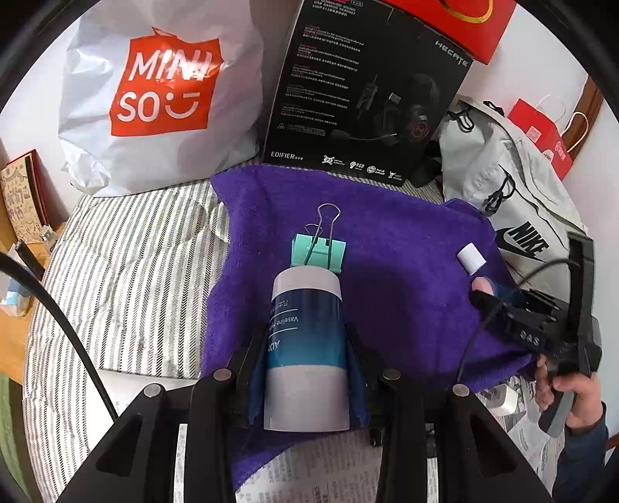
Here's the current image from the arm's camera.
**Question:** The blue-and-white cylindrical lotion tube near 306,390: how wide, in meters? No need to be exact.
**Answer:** about 0.03 meters

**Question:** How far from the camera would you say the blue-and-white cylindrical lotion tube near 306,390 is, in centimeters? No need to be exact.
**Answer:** about 8 centimeters

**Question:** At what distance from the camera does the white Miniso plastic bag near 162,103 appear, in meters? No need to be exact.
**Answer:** about 0.12 meters

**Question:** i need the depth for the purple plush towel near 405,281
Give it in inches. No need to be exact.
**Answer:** about 8 inches

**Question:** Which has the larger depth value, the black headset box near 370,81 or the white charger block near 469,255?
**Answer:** the white charger block

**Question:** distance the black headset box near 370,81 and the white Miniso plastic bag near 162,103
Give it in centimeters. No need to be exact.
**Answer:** about 20 centimeters

